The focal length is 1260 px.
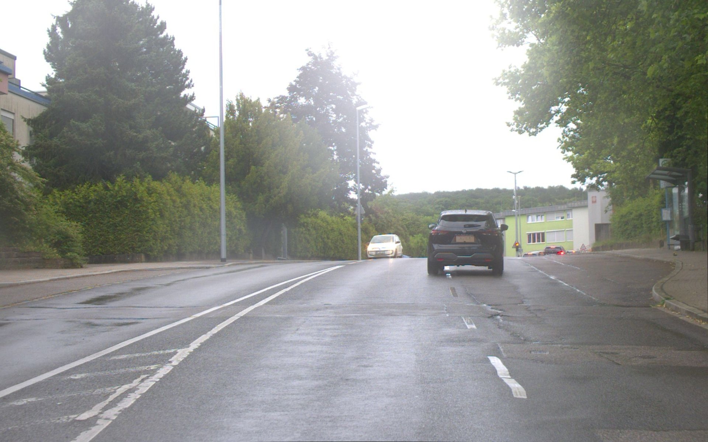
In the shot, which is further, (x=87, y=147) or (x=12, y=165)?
(x=87, y=147)

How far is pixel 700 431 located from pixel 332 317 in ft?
33.4

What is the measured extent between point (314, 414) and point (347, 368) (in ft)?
9.20

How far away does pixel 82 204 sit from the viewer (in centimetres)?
4479

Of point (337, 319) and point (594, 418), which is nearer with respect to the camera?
point (594, 418)

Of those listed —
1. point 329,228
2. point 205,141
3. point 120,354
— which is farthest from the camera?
point 329,228

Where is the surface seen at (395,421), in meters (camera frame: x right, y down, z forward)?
(0.32, 1.48, 9.14)

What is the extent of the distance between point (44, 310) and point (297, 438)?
1249 cm

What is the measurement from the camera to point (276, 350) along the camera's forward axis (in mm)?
14020

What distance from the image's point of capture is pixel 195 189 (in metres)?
50.7

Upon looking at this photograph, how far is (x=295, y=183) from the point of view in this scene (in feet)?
200

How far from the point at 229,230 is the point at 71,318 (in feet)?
124

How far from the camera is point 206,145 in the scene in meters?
61.8

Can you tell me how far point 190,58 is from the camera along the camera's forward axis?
61.7m

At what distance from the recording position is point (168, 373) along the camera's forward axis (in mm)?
11793

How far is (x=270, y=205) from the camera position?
200 ft

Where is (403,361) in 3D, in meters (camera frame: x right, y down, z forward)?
(0.52, 1.45, 12.69)

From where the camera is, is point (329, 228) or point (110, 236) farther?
point (329, 228)

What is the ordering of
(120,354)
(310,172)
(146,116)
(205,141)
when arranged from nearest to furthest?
(120,354) < (146,116) < (205,141) < (310,172)

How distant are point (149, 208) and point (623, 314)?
91.5 ft

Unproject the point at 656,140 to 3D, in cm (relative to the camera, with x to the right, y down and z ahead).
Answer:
(1320, -327, 5461)

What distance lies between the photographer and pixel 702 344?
1510 cm

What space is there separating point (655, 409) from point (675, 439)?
1251 millimetres
